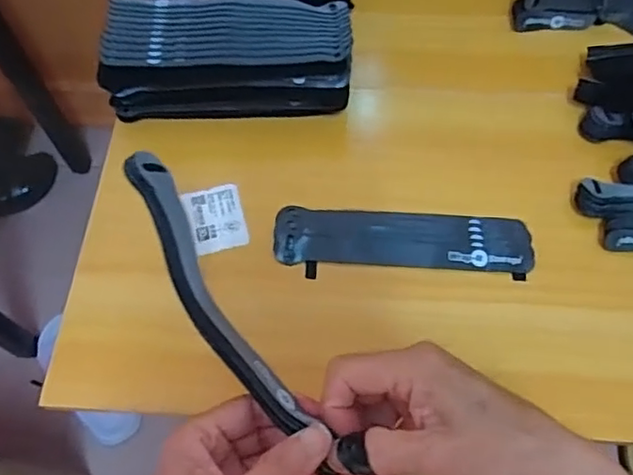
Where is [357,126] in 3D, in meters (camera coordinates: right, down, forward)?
(0.040, -0.108, 0.561)

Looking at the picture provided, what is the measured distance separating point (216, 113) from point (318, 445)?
1.111 feet

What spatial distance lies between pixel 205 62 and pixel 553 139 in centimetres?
31.3

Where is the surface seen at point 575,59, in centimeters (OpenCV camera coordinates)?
(24.5, -16.9, 54.9)

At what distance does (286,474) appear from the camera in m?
0.26

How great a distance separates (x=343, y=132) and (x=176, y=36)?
178mm

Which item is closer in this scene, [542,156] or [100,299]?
[100,299]

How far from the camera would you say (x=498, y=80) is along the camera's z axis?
0.55 m

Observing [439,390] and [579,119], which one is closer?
[439,390]

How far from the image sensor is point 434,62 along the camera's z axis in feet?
1.87

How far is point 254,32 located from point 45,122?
61.5 centimetres

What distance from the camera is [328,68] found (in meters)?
0.47

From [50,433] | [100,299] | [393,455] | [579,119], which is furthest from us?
[50,433]

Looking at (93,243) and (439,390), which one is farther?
(93,243)

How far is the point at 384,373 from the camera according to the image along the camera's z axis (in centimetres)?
27.5

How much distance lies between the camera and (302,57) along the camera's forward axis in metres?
0.46

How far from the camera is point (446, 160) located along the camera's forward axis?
542 mm

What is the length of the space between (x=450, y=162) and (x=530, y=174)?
71mm

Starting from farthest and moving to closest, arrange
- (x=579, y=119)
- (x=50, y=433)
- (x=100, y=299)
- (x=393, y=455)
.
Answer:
1. (x=50, y=433)
2. (x=579, y=119)
3. (x=100, y=299)
4. (x=393, y=455)

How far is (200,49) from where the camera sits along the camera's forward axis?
0.47m

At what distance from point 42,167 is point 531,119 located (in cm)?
92.6

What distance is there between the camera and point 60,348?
424 mm

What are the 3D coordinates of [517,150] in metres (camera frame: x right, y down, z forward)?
(0.184, -0.080, 0.530)
